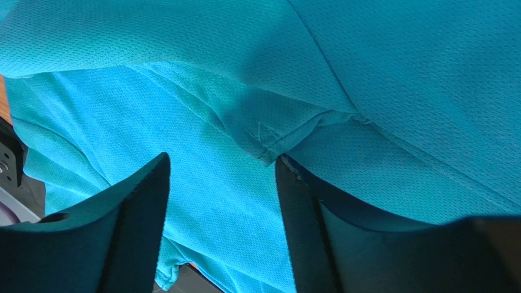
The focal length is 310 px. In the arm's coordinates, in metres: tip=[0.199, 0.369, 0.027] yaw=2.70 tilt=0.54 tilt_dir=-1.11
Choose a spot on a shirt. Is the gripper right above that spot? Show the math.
Shirt: pixel (392, 33)
Where the gripper would land: (233, 142)
Error right in the picture ~ 0.058 m
Error up in the picture ~ 0.063 m
Picture right, in the arm's axes = (cos(yaw), sin(yaw)) = (cos(2.70), sin(2.70)) = (-0.904, 0.427)
Picture up, in the arm's axes = (-sin(yaw), cos(yaw)) = (-0.427, -0.904)
Move = error right * picture right + error up * picture up = 0.058 * (-0.904, 0.427) + 0.063 * (-0.427, -0.904) = (-0.079, -0.032) m
Target = tip + move = (0.199, 0.369) + (-0.079, -0.032) = (0.120, 0.337) m
Length of the move = sqrt((-0.079)**2 + (-0.032)**2) = 0.085 m
Lined up (within 0.02 m)? 0.085 >= 0.02, so no
